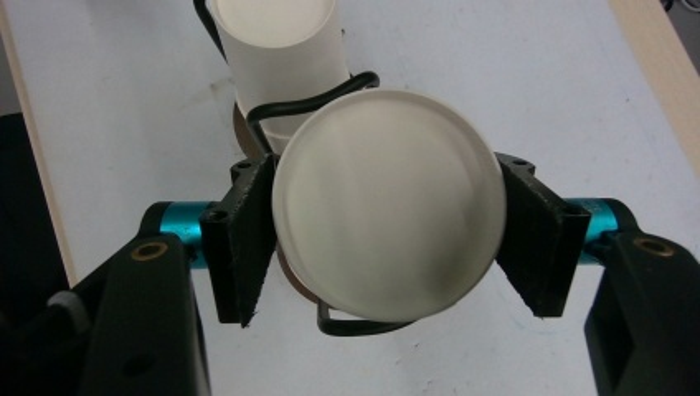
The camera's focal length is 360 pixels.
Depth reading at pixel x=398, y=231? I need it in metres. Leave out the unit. 0.094
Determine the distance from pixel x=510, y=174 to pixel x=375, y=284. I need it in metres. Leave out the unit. 0.046
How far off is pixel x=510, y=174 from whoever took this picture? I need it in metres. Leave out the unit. 0.094
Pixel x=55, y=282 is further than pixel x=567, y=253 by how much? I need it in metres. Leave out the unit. 0.301
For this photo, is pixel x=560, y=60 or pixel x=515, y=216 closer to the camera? pixel x=515, y=216
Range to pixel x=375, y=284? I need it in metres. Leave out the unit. 0.091
